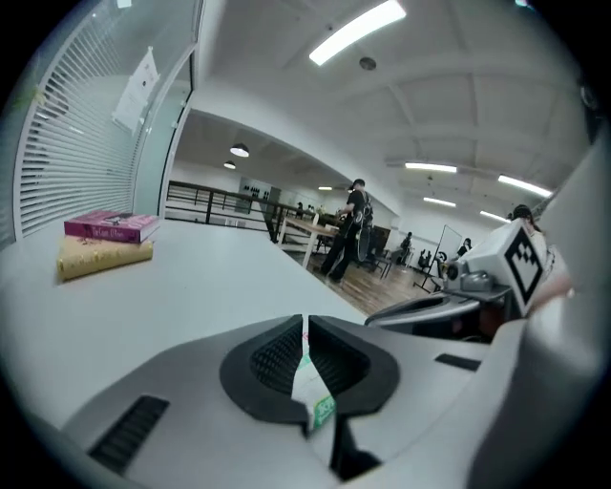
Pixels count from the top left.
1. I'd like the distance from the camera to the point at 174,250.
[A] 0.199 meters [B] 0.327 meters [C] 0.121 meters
B
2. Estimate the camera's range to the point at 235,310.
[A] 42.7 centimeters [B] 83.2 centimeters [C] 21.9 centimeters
C
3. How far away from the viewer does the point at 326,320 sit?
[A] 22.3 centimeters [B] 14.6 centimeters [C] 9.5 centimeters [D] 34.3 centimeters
C
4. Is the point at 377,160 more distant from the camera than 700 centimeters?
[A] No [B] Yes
A
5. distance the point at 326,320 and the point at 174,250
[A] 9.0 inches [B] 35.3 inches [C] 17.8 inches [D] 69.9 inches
C
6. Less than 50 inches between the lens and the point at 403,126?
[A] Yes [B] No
B
